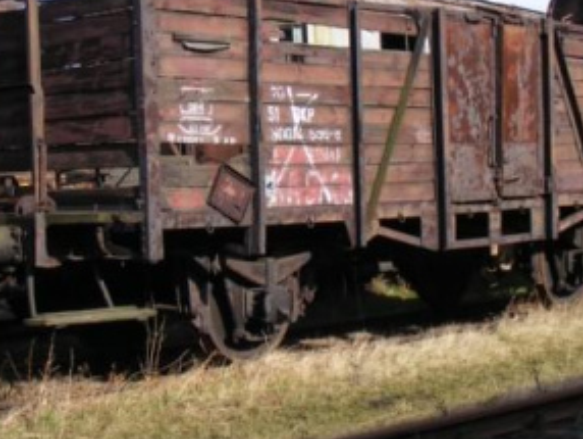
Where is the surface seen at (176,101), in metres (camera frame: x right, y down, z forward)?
(-0.74, -0.76, 8.36)

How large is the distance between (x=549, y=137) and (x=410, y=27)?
6.88ft

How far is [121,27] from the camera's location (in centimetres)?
819

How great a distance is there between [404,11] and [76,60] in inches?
116

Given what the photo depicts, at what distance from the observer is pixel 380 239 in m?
10.8

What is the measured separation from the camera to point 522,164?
11446mm

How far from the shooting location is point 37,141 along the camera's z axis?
8.55 m

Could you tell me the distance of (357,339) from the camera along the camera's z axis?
37.8 ft

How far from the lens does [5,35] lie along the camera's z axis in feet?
28.9

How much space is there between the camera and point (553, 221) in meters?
11.8

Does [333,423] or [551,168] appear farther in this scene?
[551,168]

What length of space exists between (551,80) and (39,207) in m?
5.18

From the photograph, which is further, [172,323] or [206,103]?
[172,323]

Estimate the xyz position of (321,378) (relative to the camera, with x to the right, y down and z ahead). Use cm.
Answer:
(21, 112, 933)

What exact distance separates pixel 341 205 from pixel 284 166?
2.28 feet

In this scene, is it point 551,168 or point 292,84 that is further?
point 551,168

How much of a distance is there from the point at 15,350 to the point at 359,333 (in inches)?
122

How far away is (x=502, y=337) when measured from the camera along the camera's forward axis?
11.0 m

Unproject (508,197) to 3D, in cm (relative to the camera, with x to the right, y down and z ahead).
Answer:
(188, -20, 1140)

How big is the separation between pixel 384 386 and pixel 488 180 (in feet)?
8.65

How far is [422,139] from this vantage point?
1039cm
